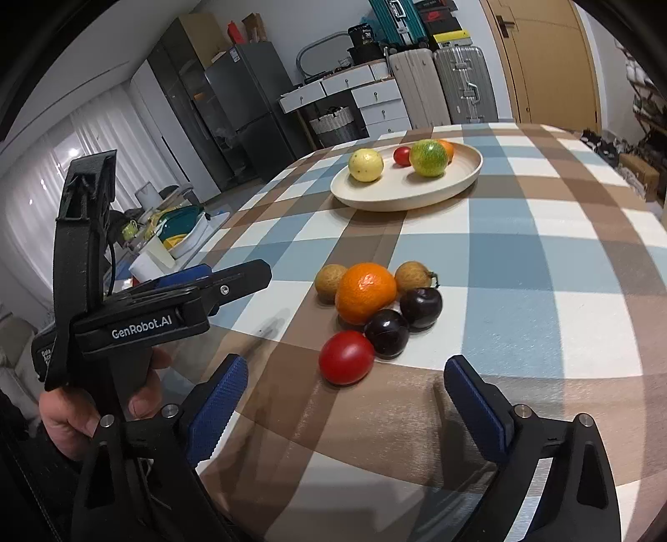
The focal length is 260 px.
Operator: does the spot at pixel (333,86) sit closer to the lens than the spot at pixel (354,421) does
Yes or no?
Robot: no
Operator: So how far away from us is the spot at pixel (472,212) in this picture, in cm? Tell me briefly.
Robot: The depth of the spot at pixel (472,212) is 23.3 centimetres.
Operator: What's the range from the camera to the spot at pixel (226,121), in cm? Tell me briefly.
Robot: The depth of the spot at pixel (226,121) is 255.9 centimetres.
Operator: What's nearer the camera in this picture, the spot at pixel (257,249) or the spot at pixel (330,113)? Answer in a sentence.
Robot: For the spot at pixel (257,249) versus the spot at pixel (330,113), closer to the camera is the spot at pixel (257,249).
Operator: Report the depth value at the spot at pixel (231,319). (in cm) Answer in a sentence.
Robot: Seen from the camera, the spot at pixel (231,319) lies at a depth of 24.7 centimetres.
